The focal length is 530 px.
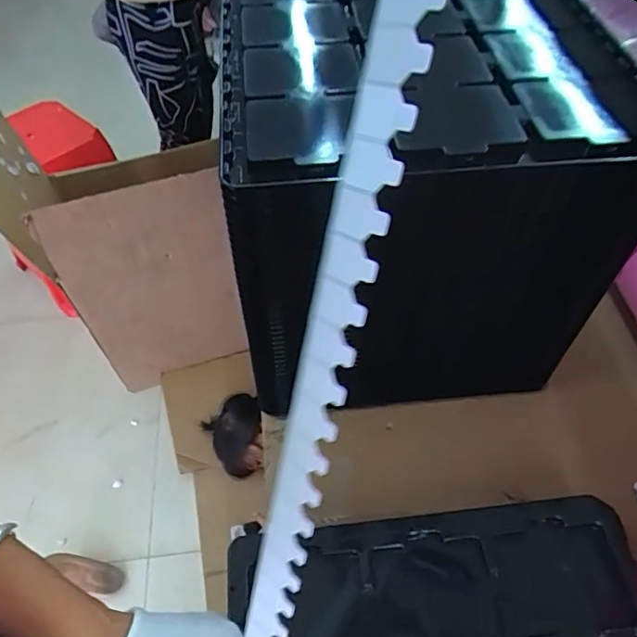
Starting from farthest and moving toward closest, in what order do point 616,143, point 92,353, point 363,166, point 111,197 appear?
point 92,353, point 111,197, point 616,143, point 363,166

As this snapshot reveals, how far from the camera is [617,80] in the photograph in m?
0.439

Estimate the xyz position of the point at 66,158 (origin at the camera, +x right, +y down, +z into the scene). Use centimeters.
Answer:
(-68.3, -43.2, 144.3)

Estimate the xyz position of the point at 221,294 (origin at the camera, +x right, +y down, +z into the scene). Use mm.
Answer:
(-242, -58, 1309)

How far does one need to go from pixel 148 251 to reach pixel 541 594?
3.309 ft

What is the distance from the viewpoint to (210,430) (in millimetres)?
1313

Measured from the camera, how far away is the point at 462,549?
445 millimetres

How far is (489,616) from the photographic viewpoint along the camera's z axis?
417mm

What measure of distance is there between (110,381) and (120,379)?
0.121ft

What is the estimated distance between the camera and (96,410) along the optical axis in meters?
1.456

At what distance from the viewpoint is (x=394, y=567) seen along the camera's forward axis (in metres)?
0.438

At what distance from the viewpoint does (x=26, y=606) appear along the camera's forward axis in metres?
0.323

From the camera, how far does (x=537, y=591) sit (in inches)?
16.71

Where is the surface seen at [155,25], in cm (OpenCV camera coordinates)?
(-38.1, -68.0, 125.8)

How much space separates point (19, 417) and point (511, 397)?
136.2cm

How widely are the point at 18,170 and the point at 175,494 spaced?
2.714ft

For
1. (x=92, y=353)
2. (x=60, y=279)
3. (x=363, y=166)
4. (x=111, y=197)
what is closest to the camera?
(x=363, y=166)

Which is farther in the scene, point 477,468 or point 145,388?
point 145,388

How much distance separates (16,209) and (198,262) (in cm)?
37.9

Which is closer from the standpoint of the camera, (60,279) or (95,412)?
(60,279)

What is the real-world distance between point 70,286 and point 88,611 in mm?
946

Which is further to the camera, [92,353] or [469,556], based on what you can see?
[92,353]

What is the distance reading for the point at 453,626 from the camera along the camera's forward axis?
0.412 metres
